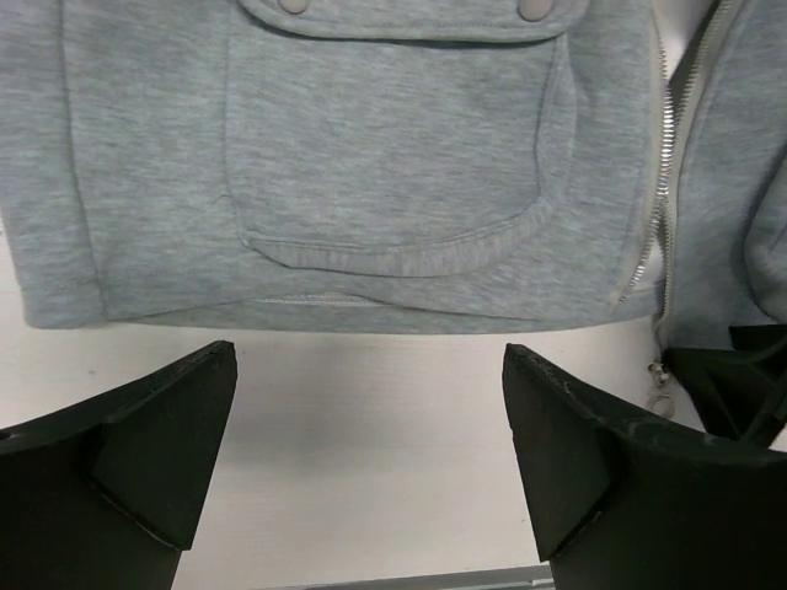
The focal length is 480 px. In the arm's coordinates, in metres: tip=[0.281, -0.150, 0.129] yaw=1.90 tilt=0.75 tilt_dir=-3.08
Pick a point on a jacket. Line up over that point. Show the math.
Jacket: at (406, 166)
Where the gripper would land: (325, 297)
Offset right in the image ≈ 0.042 m
Offset up in the image ≈ 0.068 m
Image right, in the arm's axes = (cos(yaw), sin(yaw)) = (cos(1.90), sin(1.90)) = (-0.323, 0.946)
Image up, in the arm's axes = (-sin(yaw), cos(yaw)) = (-0.946, -0.323)
Move = offset right × image right + offset up × image up = 0.042 × (-0.323, 0.946) + 0.068 × (-0.946, -0.323) = (-0.078, 0.018) m
Goal = tip + move = (0.281, -0.150) + (-0.078, 0.018) = (0.203, -0.132) m
Distance to move = √((-0.078)² + 0.018²) = 0.080 m
Already lined up (within 0.02 m)? 0.080 ≥ 0.02, so no
